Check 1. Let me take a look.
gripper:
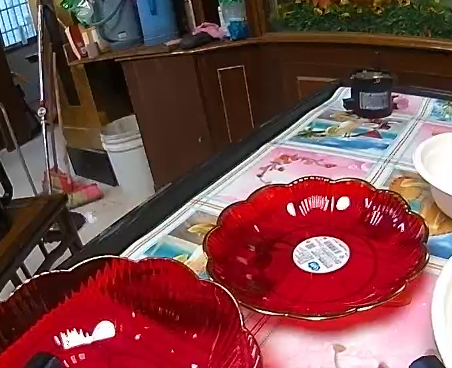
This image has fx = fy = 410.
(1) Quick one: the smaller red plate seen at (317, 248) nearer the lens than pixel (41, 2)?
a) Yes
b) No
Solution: a) Yes
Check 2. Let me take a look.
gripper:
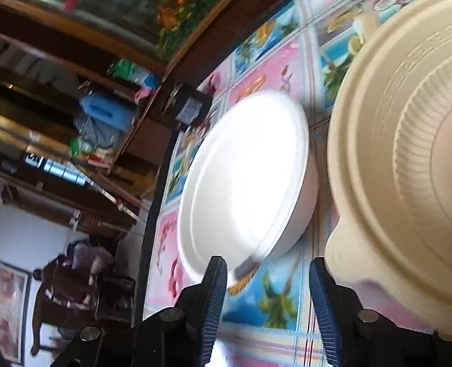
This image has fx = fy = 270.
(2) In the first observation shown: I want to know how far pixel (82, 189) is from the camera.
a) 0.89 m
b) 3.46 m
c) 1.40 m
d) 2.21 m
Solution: d) 2.21 m
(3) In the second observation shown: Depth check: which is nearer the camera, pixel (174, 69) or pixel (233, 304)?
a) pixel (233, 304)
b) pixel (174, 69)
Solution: a) pixel (233, 304)
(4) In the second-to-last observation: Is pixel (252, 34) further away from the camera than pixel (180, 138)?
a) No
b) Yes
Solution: a) No
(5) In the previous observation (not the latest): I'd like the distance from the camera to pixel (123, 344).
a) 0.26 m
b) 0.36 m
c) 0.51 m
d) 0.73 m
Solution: a) 0.26 m
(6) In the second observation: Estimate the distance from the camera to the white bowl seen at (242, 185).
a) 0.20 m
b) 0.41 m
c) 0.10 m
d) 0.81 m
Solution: a) 0.20 m
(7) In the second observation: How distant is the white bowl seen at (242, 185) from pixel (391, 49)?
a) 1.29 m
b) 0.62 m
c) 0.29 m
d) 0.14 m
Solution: d) 0.14 m
